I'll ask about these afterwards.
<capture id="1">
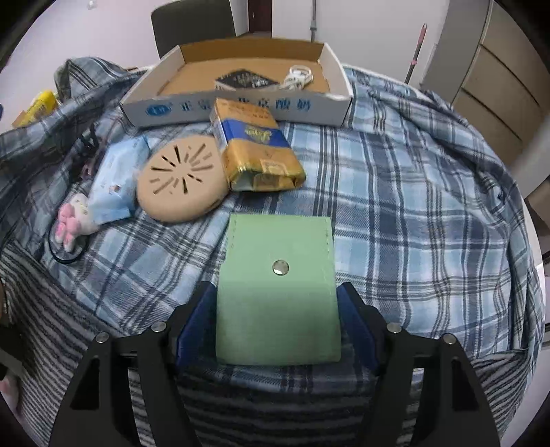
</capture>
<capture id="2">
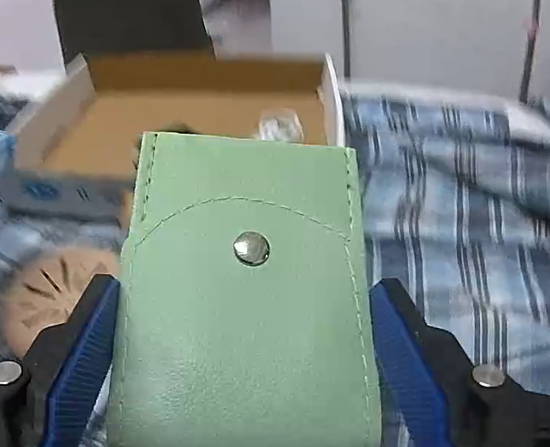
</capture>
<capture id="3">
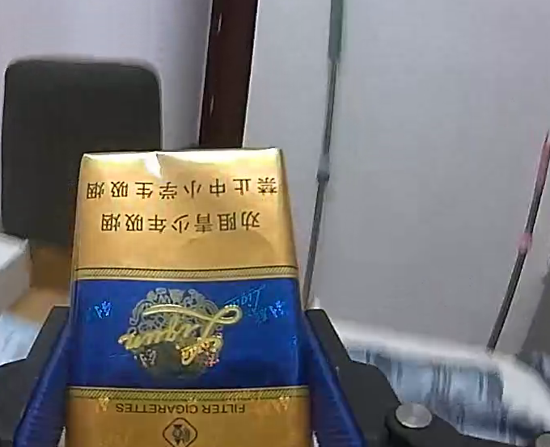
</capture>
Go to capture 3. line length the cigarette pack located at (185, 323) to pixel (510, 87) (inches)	51
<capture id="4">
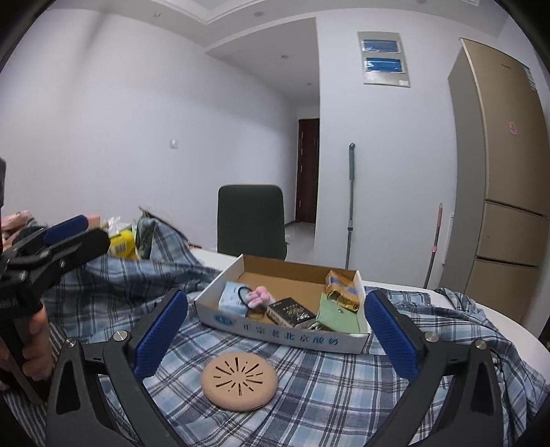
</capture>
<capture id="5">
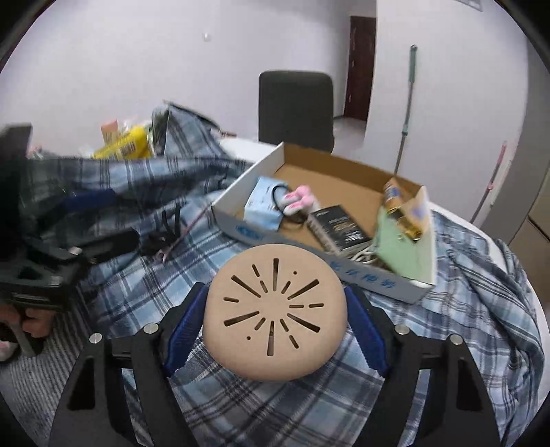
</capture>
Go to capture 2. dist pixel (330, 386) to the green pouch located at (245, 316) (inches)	1
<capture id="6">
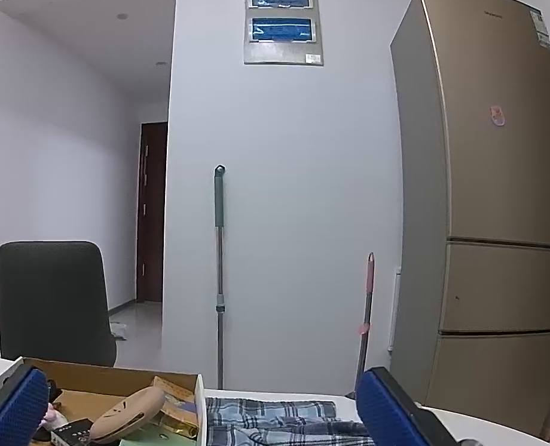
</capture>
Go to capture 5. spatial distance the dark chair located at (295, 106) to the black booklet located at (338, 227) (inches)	34
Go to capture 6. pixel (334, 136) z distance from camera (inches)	56
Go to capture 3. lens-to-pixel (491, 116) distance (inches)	48
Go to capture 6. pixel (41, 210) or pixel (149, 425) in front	pixel (149, 425)
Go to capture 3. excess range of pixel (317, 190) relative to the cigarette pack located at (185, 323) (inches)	51
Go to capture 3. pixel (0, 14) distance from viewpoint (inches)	71
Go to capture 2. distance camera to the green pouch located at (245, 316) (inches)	5
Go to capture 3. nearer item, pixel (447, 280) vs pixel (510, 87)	pixel (510, 87)
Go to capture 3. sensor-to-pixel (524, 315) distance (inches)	52
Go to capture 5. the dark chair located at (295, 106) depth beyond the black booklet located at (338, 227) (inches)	25
